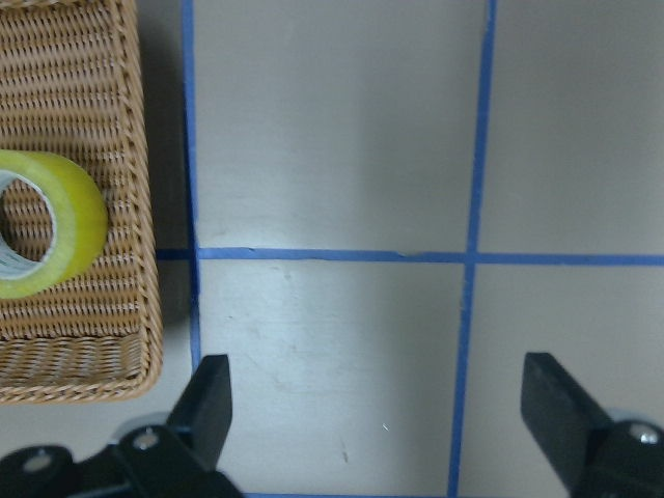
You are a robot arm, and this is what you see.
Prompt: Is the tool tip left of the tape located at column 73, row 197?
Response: No.

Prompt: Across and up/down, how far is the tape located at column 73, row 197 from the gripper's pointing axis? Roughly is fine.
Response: 21 centimeters to the left; 3 centimeters up.

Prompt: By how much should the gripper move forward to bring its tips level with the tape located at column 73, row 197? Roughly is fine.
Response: Approx. 20 centimeters.

